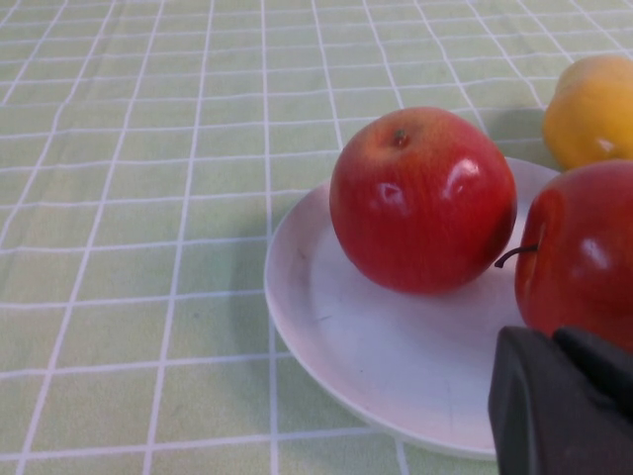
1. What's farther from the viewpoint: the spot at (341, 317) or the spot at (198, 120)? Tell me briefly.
The spot at (198, 120) lies farther out.
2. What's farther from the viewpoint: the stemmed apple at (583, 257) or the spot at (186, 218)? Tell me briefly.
The spot at (186, 218) lies farther out.
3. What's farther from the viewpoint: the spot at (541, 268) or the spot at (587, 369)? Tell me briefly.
The spot at (541, 268) lies farther out.
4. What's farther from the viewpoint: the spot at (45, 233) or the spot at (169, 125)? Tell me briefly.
The spot at (169, 125) lies farther out.
